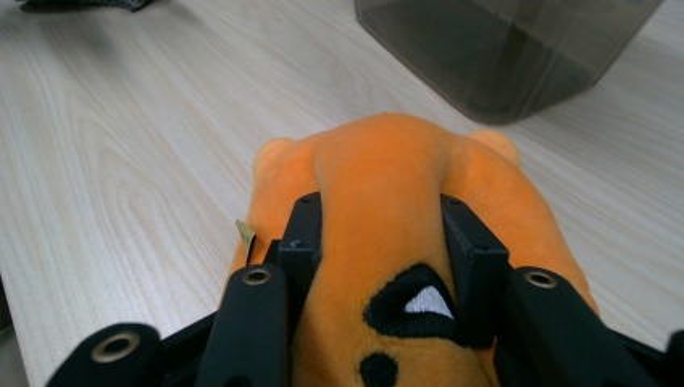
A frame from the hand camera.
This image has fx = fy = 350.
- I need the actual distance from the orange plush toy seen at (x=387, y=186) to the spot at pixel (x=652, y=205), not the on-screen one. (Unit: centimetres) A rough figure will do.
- Just about 20 cm.
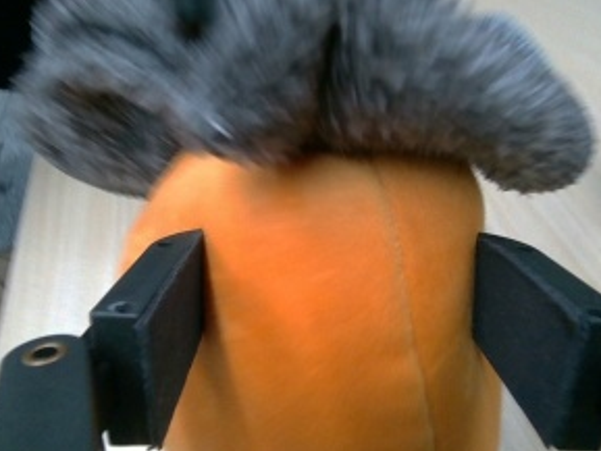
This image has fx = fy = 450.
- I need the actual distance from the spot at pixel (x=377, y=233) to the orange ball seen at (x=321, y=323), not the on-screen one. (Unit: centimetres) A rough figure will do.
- Just about 2 cm.
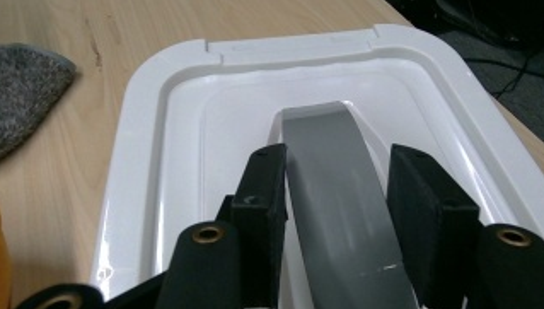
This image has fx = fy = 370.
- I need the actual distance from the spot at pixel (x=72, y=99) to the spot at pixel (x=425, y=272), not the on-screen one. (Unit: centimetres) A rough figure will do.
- Just about 37 cm.
